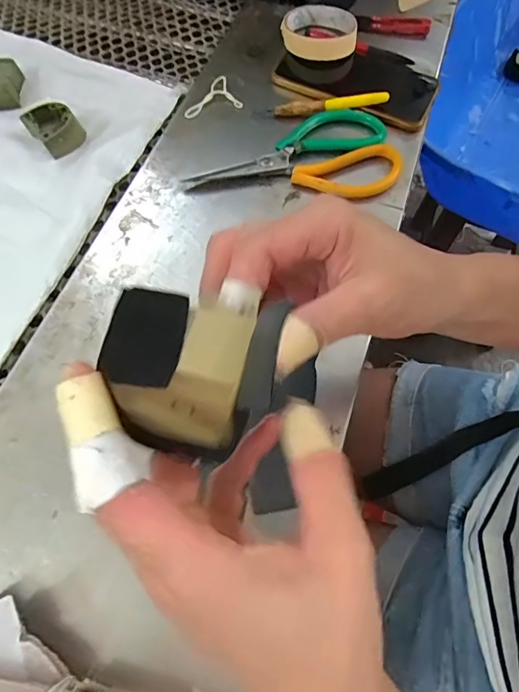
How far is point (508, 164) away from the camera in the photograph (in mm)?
698

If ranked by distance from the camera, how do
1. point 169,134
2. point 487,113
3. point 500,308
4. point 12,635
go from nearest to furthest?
point 500,308, point 12,635, point 169,134, point 487,113

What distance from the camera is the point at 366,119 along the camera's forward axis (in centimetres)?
42.7

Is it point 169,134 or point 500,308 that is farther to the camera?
point 169,134

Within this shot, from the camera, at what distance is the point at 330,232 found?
19.4 cm

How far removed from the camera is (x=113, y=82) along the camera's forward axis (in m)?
0.478

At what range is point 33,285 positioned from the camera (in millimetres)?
396

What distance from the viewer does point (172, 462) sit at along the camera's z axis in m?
0.208

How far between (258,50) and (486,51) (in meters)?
0.536

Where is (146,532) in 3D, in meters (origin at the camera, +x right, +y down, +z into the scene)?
(-0.032, 0.054, 0.156)

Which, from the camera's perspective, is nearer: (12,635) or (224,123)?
(12,635)

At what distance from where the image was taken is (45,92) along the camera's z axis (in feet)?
1.559

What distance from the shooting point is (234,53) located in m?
0.481

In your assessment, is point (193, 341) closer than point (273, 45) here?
Yes

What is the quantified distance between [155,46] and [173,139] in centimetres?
15.3

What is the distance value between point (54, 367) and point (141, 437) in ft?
0.584

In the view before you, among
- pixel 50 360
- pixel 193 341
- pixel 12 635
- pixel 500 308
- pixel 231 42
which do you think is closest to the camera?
pixel 193 341

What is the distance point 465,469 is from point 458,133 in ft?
1.939

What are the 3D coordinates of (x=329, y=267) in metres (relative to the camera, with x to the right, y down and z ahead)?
(0.032, -0.036, 0.204)

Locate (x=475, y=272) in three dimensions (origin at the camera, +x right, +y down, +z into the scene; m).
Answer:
(0.115, -0.040, 0.234)

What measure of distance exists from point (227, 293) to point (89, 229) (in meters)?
0.278

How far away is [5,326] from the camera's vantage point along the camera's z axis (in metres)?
0.386

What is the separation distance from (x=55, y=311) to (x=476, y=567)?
373 mm
